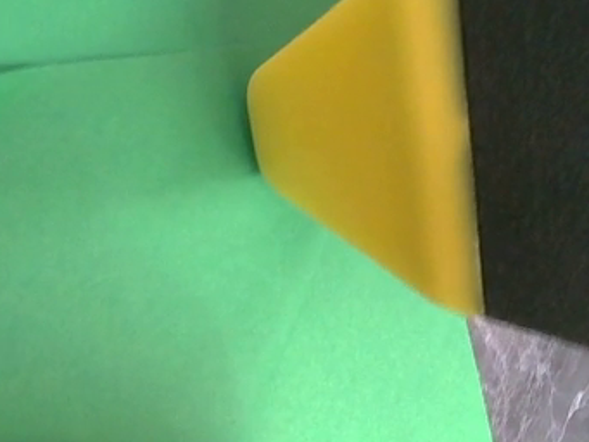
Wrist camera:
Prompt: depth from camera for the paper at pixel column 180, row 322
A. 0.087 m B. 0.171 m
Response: A

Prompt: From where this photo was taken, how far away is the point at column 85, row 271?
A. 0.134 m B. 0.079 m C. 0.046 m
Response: B

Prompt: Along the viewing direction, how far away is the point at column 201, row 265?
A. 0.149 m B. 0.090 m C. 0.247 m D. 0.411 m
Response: B

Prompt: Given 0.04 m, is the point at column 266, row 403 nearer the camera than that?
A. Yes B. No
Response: B

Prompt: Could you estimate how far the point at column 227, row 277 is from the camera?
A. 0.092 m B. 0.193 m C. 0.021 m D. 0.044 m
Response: A

